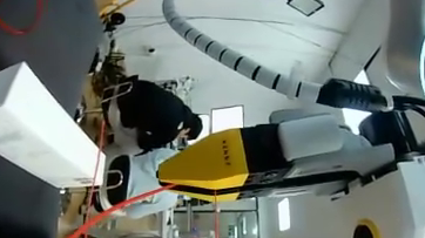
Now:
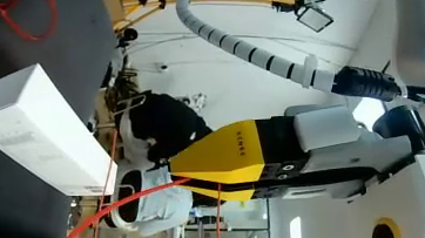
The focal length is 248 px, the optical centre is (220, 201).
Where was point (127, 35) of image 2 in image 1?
[114, 20]
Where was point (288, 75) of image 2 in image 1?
[273, 86]
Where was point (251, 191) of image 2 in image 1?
[237, 194]
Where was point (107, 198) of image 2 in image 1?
[96, 187]
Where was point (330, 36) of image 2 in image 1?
[321, 20]
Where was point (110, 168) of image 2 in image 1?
[99, 159]
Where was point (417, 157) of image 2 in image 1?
[399, 165]
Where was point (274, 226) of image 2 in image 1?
[262, 208]
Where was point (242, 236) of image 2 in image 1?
[230, 217]
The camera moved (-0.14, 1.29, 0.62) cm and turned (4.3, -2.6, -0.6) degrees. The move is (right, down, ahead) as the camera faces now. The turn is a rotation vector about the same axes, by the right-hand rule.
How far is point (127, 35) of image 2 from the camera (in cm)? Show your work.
In image 1: (114, 20)
Lens distortion: too large to triangulate
Depth ≈ 156.7 cm
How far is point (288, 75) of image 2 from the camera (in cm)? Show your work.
In image 1: (273, 86)
Lens distortion: too large to triangulate
Depth ≈ 9.7 cm
